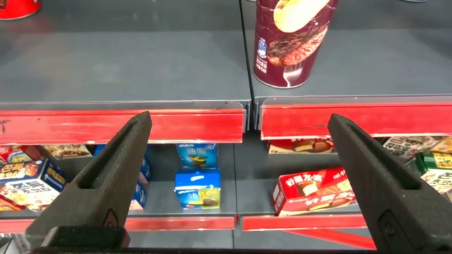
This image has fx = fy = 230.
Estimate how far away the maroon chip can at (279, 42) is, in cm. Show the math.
Physical size ≈ 6.1 cm
Endpoints: (255, 41), (320, 44)
Apparent size = √((320 − 255)² + (44 − 41)²) = 65 px
Distance from the camera = focal length × physical size ÷ apparent size = 230 × 6.1 ÷ 65 = 21.6 cm
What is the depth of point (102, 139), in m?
0.26
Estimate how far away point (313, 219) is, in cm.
55.1
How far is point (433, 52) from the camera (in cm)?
28.1
